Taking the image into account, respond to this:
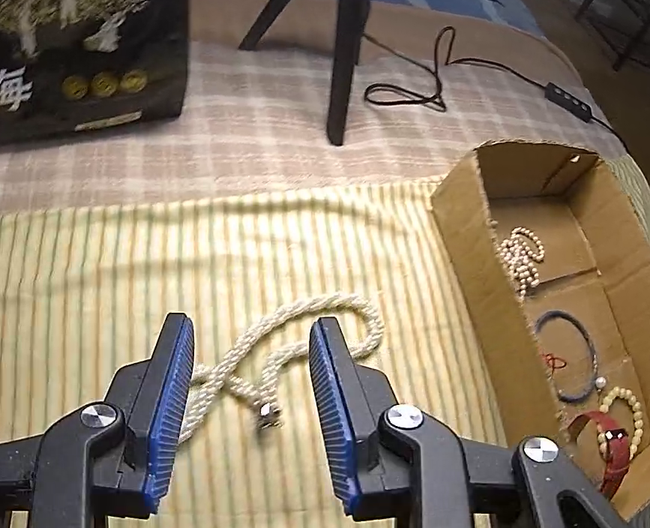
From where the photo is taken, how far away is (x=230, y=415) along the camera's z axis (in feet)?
0.759

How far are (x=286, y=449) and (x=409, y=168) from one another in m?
0.229

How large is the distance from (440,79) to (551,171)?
0.502ft

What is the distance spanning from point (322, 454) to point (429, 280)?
0.135m

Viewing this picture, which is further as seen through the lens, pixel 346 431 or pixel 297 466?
pixel 297 466

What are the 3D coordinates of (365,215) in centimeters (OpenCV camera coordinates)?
(2.8, -3.2, 31.1)

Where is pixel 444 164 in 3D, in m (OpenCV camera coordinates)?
(0.102, -0.080, 0.371)

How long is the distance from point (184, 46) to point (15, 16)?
11.0 centimetres

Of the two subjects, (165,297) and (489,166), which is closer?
(165,297)

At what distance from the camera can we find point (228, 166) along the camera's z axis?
0.305 m

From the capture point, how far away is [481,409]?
0.275m

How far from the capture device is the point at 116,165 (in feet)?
0.920

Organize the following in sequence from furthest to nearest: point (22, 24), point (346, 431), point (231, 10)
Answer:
1. point (231, 10)
2. point (22, 24)
3. point (346, 431)

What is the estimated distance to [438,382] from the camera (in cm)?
27.5

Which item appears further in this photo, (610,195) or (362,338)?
(610,195)

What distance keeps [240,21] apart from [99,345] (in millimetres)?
325

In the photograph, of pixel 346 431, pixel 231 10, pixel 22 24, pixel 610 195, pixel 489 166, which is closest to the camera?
pixel 346 431

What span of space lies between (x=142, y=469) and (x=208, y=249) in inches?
8.20

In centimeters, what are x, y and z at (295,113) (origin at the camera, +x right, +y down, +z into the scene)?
(-2.2, -11.8, 35.0)

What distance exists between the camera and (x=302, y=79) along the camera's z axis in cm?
37.3

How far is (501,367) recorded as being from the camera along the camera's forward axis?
270 mm

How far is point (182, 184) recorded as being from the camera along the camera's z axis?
289 millimetres

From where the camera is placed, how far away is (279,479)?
0.733ft
